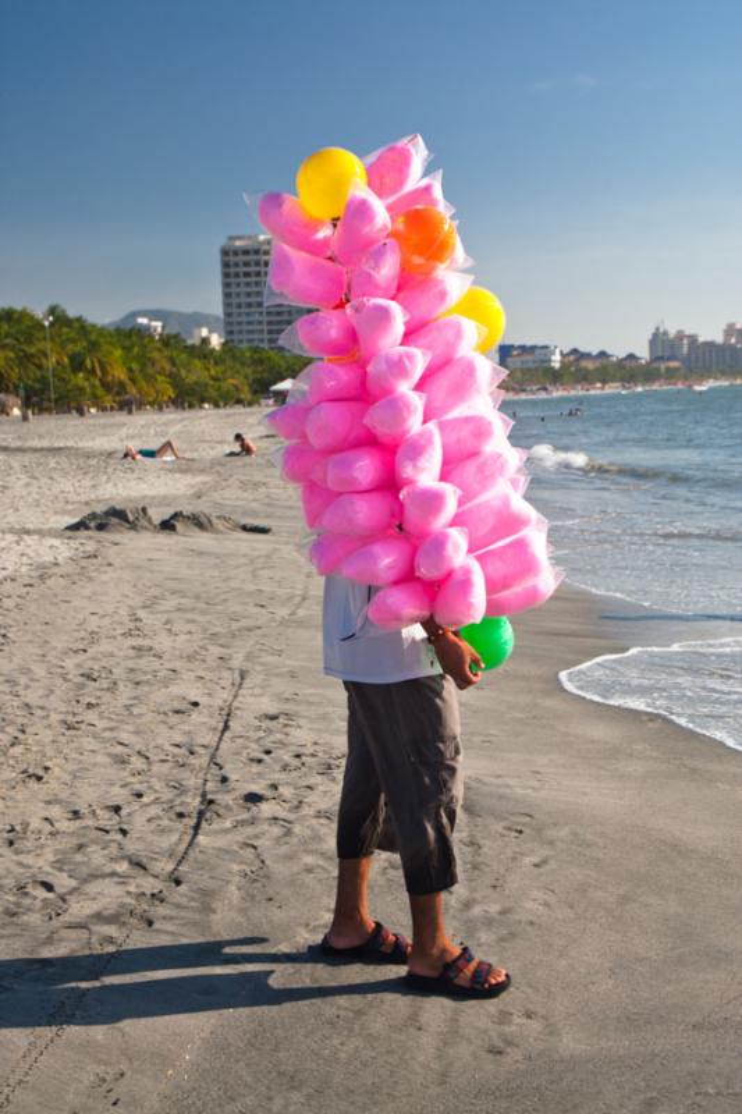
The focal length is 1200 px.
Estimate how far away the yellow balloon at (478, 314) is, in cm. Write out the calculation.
Edge pixels: (461, 296), (502, 339)
Real size: about 16.7 cm
Size in pixels = sqrt((502 - 461)^2 + (339 - 296)^2) = 59 px
Depth = focal length * real size / size in pixels = 1200 * 16.7 / 59 = 339.7 cm
